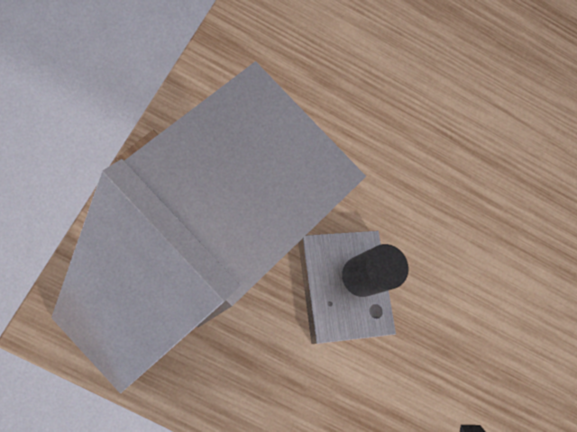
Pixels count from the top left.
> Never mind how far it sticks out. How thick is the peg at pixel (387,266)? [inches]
~1.4 inches
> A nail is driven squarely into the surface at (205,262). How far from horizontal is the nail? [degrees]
~71°
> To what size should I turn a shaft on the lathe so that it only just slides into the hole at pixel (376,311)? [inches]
~0.5 inches
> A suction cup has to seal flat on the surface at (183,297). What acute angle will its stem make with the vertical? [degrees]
~71°
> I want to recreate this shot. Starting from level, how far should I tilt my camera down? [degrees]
~69°
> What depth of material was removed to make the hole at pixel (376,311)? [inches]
~0.5 inches
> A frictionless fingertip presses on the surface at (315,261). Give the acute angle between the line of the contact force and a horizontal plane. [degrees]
~90°
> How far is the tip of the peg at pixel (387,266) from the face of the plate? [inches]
~2.1 inches
